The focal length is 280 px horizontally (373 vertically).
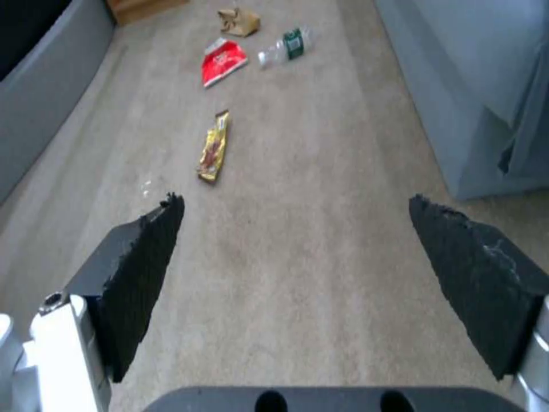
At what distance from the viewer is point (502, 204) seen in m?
0.506

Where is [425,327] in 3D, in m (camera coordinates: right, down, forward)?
(0.241, 0.144, 0.442)

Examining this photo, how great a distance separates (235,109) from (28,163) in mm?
753

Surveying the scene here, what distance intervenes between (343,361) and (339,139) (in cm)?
39.5

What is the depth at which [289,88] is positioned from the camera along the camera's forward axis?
0.840 meters

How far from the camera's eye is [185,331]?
1.765ft

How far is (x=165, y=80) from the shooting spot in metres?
1.055

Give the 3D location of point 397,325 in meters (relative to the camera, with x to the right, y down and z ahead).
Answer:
(0.201, 0.146, 0.454)

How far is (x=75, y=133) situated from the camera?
1.022 metres

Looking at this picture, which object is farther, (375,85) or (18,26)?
(18,26)

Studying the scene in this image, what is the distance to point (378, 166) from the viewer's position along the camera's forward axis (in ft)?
2.028

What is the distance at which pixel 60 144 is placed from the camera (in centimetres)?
100.5

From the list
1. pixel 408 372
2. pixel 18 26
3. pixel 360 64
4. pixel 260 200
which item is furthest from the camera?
pixel 18 26

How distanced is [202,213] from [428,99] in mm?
544

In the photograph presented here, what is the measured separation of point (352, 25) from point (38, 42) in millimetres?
1170

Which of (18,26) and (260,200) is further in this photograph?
(18,26)

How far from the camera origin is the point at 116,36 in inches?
55.21

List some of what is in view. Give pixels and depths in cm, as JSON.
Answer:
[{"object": "red packet", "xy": [223, 60], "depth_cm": 95.4}, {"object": "small bottle", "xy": [285, 47], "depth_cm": 89.3}, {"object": "gold-brown wrapper", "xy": [213, 147], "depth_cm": 77.2}]
